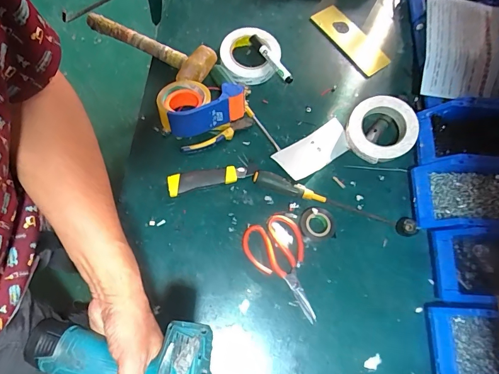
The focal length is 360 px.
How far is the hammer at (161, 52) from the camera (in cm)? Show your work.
Opposite edges: (87, 24), (216, 62)
Actual size parallel to the image plane: about 27.7 cm
Apparent size = sqrt((216 - 87)^2 + (62 - 24)^2) = 134 px
Distance from the camera = focal length * actual size / apparent size = 360 * 27.7 / 134 = 74.4 cm
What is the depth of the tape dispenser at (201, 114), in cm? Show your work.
Opposite edges: (157, 106), (245, 106)
Actual size parallel to the image plane: about 16.4 cm
Apparent size = 245 - 157 = 88 px
Distance from the camera = focal length * actual size / apparent size = 360 * 16.4 / 88 = 67.1 cm
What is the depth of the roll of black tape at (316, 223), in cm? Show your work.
Opposite edges: (298, 223), (333, 223)
Actual size parallel to the image plane: about 6.0 cm
Apparent size = 333 - 298 = 35 px
Distance from the camera = focal length * actual size / apparent size = 360 * 6.0 / 35 = 61.7 cm
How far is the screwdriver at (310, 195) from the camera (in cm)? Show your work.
Opposite edges: (254, 173), (393, 225)
Actual size parallel to the image plane: about 26.0 cm
Apparent size = sqrt((393 - 254)^2 + (225 - 173)^2) = 148 px
Distance from the camera = focal length * actual size / apparent size = 360 * 26.0 / 148 = 63.2 cm
